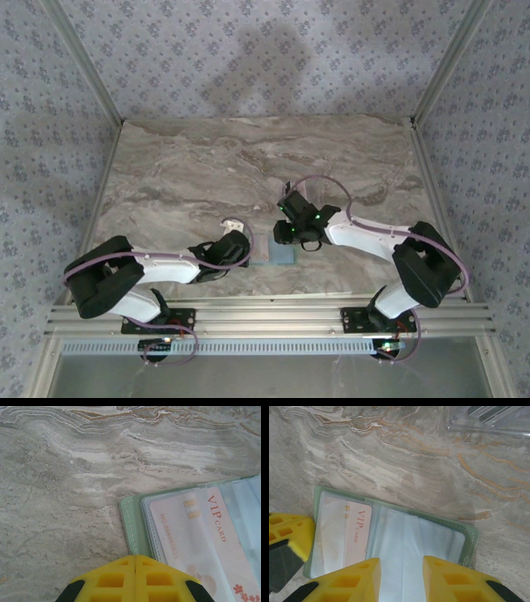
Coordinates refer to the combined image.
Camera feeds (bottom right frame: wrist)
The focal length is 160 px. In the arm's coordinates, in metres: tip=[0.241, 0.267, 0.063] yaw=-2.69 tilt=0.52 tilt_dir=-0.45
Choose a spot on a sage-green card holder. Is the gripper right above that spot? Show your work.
Sage-green card holder: pixel (439, 519)
Spot straight below the gripper: (420, 542)
Gap right in the picture ~ 0.017 m
Gap up in the picture ~ 0.021 m
Picture right, in the arm's axes = (cos(yaw), sin(yaw)) = (cos(-2.69), sin(-2.69)) = (-0.900, -0.436)
Picture up, in the arm's axes = (-sin(yaw), cos(yaw)) = (0.436, -0.900)
Move = gap right * picture right + gap up * picture up = 0.017 * (-0.900, -0.436) + 0.021 * (0.436, -0.900) = (-0.006, -0.026) m
Goal = tip + move = (0.241, 0.267) + (-0.006, -0.026) = (0.235, 0.241) m
Length of the move = sqrt((-0.006)**2 + (-0.026)**2) = 0.027 m
Lined up (within 0.02 m)? 0.027 >= 0.02, so no
